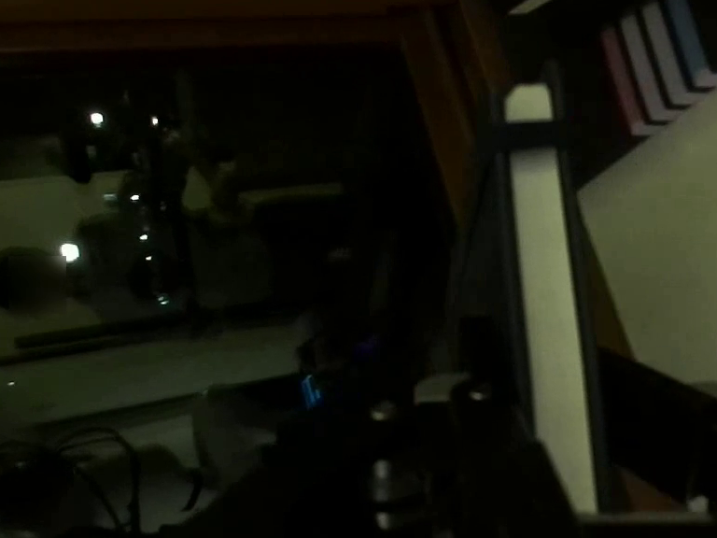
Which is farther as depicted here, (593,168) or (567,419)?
(593,168)

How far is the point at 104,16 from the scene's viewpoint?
0.397m

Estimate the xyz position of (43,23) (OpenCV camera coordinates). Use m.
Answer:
(-0.171, -0.134, 0.394)

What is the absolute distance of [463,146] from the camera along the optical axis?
42.5 cm

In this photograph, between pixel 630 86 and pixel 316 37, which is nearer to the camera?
pixel 630 86

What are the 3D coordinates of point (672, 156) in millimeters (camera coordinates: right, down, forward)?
(134, -48, 285)

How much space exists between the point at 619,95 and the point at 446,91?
159 mm

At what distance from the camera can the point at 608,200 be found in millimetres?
332

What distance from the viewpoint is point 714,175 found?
26.5 centimetres

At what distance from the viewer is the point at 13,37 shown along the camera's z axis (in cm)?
39.1

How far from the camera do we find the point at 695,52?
0.252 meters

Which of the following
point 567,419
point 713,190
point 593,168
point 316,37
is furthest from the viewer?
point 316,37

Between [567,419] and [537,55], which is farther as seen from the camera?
[537,55]

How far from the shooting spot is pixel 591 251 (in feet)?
1.145

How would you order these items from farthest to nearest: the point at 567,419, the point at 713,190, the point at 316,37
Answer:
the point at 316,37 > the point at 713,190 > the point at 567,419

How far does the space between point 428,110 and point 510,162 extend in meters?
0.310

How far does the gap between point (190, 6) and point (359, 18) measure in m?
0.104

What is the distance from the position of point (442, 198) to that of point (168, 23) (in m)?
0.190

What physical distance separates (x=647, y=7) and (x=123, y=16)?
280 millimetres

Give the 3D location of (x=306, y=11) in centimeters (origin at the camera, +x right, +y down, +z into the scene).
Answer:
(-3.1, -15.6, 42.7)

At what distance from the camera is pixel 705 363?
28.7cm

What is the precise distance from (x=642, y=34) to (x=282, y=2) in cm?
22.1

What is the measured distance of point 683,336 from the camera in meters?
0.297
